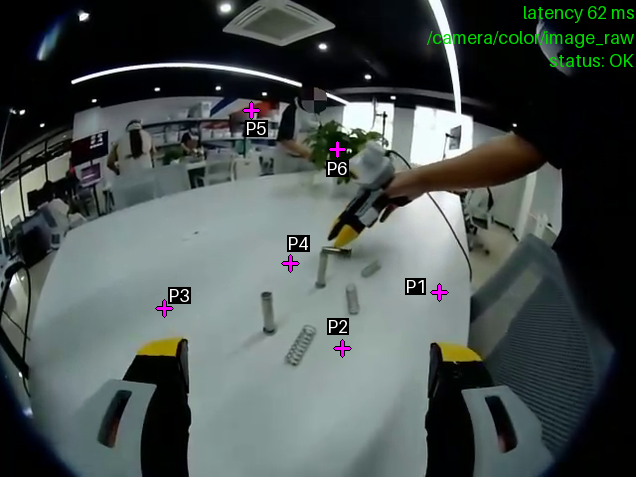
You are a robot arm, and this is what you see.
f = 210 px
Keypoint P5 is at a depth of 175.6 inches.
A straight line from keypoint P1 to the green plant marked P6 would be 26.8 inches long.
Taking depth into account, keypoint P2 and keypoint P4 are 7.6 inches apart.
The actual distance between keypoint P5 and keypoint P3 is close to 225.8 inches.
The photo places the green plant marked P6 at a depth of 30.9 inches.
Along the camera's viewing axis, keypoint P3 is 9.2 inches out.
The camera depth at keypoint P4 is 14.7 inches.
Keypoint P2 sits 8.5 inches from the camera.
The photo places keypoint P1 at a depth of 12.2 inches.
